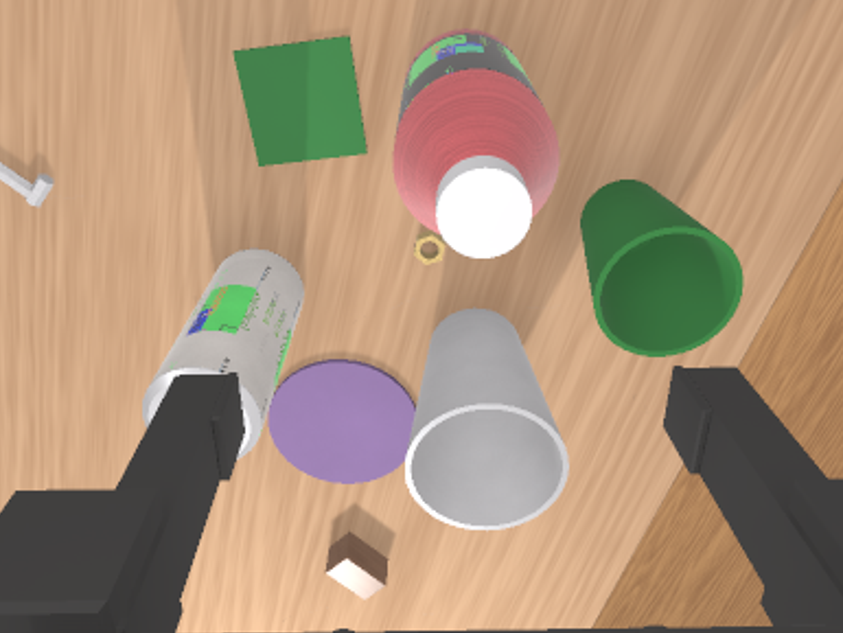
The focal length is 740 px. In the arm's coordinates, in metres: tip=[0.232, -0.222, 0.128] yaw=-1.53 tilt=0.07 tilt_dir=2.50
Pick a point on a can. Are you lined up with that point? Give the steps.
Can: at (237, 334)
Going straight down, the gripper lands at: (446, 215)
Error right in the image ≈ -0.094 m
Error up in the image ≈ -0.087 m
Image right, in the arm's axes = (cos(yaw), sin(yaw)) = (cos(-1.53), sin(-1.53)) = (0.041, -0.999)
Image up, in the arm's axes = (-sin(yaw), cos(yaw)) = (0.999, 0.041)
Move = error right × image right + error up × image up = -0.094 × (0.041, -0.999) + (-0.087) × (0.999, 0.041) = (-0.091, 0.090) m
Goal = tip + move = (0.232, -0.222) + (-0.091, 0.090) = (0.141, -0.132) m
Distance to move = √((-0.091)² + 0.090²) = 0.128 m
Lined up (within 0.02 m)? 0.128 ≥ 0.02, so no
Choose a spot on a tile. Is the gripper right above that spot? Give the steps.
Tile: at (303, 101)
Going straight down, the gripper lands at: (446, 215)
Error right in the image ≈ -0.070 m
Error up in the image ≈ -0.003 m
Image right, in the arm's axes = (cos(yaw), sin(yaw)) = (cos(-1.53), sin(-1.53)) = (0.041, -0.999)
Image up, in the arm's axes = (-sin(yaw), cos(yaw)) = (0.999, 0.041)
Move = error right × image right + error up × image up = -0.070 × (0.041, -0.999) + (-0.003) × (0.999, 0.041) = (-0.006, 0.070) m
Goal = tip + move = (0.232, -0.222) + (-0.006, 0.070) = (0.226, -0.152) m
Distance to move = √((-0.006)² + 0.070²) = 0.070 m
Lined up (within 0.02 m)? 0.070 ≥ 0.02, so no
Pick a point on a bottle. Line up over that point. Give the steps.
Bottle: at (476, 139)
Going straight down, the gripper lands at: (446, 215)
Error right in the image ≈ 0.011 m
Error up in the image ≈ 0.018 m
Image right, in the arm's axes = (cos(yaw), sin(yaw)) = (cos(-1.53), sin(-1.53)) = (0.041, -0.999)
Image up, in the arm's axes = (-sin(yaw), cos(yaw)) = (0.999, 0.041)
Move = error right × image right + error up × image up = 0.011 × (0.041, -0.999) + 0.018 × (0.999, 0.041) = (0.018, -0.010) m
Goal = tip + move = (0.232, -0.222) + (0.018, -0.010) = (0.250, -0.232) m
Distance to move = √(0.018² + (-0.010)²) = 0.021 m
Lined up already (within 0.02 m)? 0.021 ≥ 0.02, so no
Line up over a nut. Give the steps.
Nut: at (425, 255)
Going straight down, the gripper lands at: (446, 215)
Error right in the image ≈ -0.007 m
Error up in the image ≈ -0.088 m
Image right, in the arm's axes = (cos(yaw), sin(yaw)) = (cos(-1.53), sin(-1.53)) = (0.041, -0.999)
Image up, in the arm's axes = (-sin(yaw), cos(yaw)) = (0.999, 0.041)
Move = error right × image right + error up × image up = -0.007 × (0.041, -0.999) + (-0.088) × (0.999, 0.041) = (-0.088, 0.003) m
Goal = tip + move = (0.232, -0.222) + (-0.088, 0.003) = (0.144, -0.219) m
Distance to move = √((-0.088)² + 0.003²) = 0.088 m
Lined up already (within 0.02 m)? 0.088 ≥ 0.02, so no
